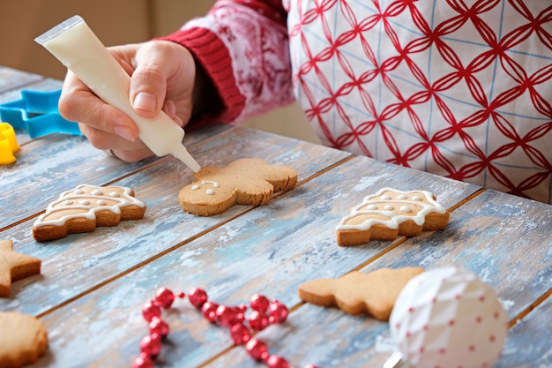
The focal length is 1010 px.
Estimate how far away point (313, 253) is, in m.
0.555
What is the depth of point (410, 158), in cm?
72.5
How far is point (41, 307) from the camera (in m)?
0.520
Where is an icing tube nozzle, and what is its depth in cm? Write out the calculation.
Location: (112, 84)
Edge pixels: (55, 26), (197, 170)
Span in pixels = sqrt((197 - 55)**2 + (170 - 26)**2) = 202 px
Actual span ~ 12.5 cm
Distance from the camera = focal length * actual span / span in pixels = 1010 * 12.5 / 202 = 62.5 cm
